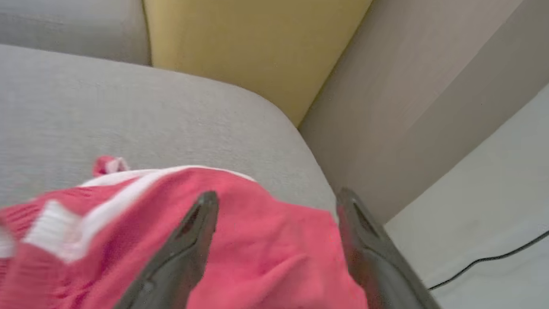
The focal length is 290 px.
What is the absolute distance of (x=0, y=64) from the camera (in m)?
0.264

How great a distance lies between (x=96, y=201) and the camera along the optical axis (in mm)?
140

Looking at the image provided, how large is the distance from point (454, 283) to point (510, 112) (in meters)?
0.356

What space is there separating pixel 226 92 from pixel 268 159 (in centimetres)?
12.7

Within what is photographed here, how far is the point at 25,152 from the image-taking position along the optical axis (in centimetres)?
20.4

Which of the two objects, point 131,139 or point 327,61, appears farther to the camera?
point 327,61

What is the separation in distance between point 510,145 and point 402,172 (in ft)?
0.661

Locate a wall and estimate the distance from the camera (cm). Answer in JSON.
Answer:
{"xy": [456, 57], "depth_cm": 40.1}

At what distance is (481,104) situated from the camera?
0.473m

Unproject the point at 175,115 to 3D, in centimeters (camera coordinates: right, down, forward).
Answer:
(-10.4, -4.1, 31.2)

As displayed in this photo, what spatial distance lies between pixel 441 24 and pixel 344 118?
21.3cm

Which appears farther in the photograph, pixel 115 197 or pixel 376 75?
pixel 376 75

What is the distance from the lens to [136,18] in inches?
20.00

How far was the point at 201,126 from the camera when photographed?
317 millimetres

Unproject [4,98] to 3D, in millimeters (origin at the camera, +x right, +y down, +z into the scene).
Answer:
(-220, -46, 234)

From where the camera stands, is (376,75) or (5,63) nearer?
(5,63)

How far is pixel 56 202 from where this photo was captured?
0.129 metres

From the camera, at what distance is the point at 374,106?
511 mm
